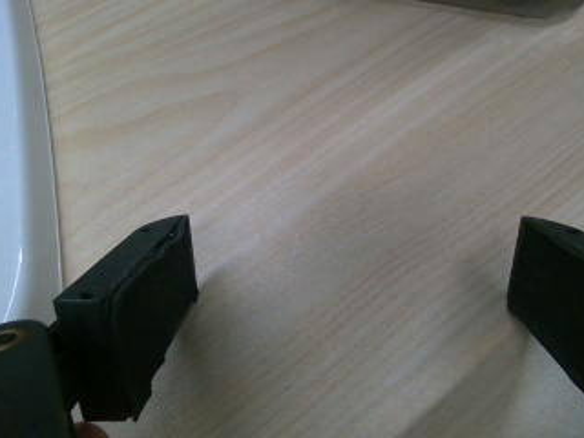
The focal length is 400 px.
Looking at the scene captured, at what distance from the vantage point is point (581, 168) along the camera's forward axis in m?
0.118

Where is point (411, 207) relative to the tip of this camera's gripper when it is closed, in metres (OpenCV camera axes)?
(0.018, -0.011, 0.003)

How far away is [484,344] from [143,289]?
0.266 ft

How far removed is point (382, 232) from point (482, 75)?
0.074 metres

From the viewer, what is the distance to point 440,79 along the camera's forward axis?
138 mm

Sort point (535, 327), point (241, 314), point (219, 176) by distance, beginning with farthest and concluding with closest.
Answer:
point (219, 176), point (241, 314), point (535, 327)

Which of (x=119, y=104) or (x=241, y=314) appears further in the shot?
(x=119, y=104)

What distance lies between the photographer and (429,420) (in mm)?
90

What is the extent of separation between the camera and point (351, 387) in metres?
0.094

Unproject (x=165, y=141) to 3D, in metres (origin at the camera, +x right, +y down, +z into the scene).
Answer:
(-0.041, -0.025, 0.133)

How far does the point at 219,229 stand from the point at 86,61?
9.1cm

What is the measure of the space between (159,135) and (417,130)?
3.35 inches

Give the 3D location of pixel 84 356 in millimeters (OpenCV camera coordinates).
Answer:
(-33, 22, 65)

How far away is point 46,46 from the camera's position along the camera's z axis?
0.516 feet

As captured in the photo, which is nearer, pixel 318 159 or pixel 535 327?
pixel 535 327

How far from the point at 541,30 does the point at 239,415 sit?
6.71 inches

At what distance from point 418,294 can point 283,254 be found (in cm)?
3.8

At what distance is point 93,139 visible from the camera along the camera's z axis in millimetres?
135

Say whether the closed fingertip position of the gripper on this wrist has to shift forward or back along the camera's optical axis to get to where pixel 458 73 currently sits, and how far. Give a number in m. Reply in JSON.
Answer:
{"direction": "forward", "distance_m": 0.026}

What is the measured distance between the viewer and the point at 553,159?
0.393ft

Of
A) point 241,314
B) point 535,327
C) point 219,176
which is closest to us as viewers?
point 535,327

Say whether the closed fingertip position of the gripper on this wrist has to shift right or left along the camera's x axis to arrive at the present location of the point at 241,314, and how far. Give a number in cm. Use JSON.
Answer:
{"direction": "left", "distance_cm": 3.0}

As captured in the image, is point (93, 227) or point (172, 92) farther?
point (172, 92)

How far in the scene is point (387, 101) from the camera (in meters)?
0.135

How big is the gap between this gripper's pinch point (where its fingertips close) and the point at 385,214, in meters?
0.014

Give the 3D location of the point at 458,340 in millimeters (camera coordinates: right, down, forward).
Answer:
(42, 31, 97)

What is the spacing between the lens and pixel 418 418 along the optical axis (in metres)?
0.090
